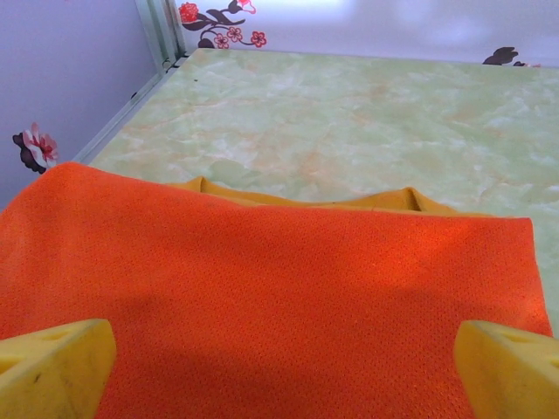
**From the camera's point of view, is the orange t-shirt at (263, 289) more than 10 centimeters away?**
Yep.

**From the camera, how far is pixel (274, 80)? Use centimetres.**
35.0

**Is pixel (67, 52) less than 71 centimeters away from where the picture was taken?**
Yep.

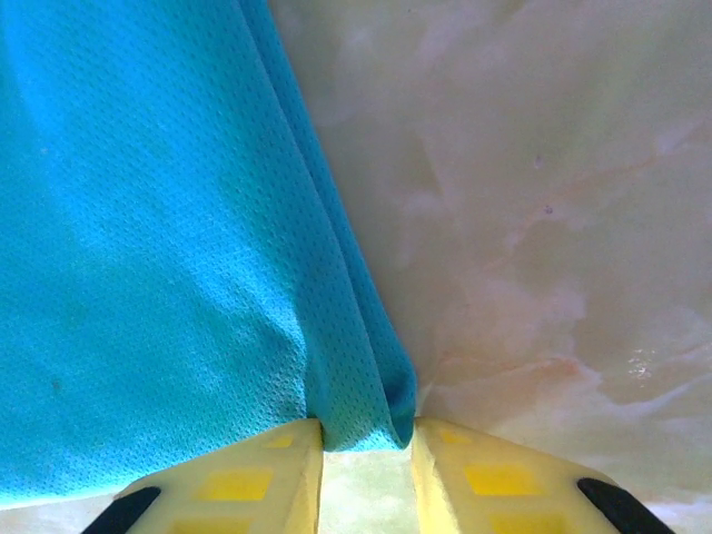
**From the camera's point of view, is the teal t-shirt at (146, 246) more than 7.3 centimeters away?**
Yep.

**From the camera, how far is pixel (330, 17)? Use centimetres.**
7.2

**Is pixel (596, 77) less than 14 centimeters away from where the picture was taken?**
Yep.

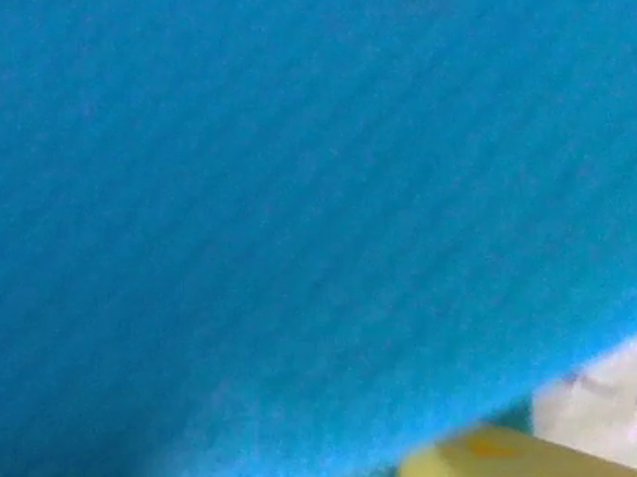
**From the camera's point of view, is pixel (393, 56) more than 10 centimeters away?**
Nope.

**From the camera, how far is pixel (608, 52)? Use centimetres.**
6.7

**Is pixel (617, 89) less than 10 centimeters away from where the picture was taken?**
Yep.

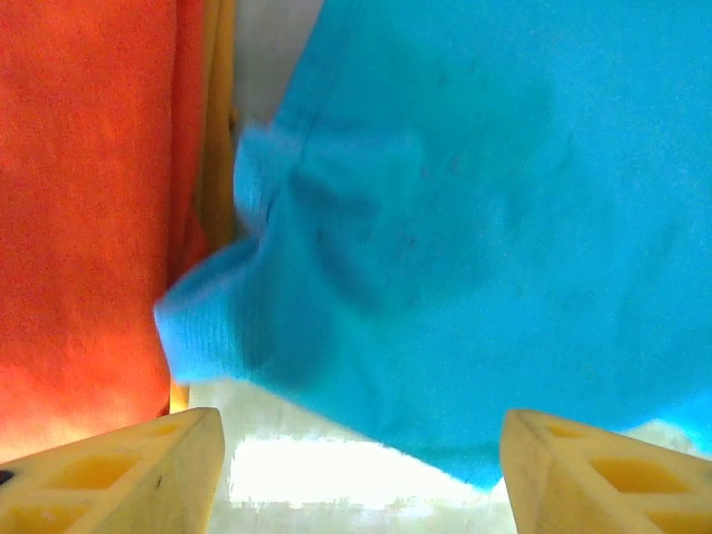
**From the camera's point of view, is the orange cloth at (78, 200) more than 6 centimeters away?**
Yep.

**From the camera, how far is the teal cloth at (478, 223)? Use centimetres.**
19.3

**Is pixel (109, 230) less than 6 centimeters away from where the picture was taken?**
Nope.

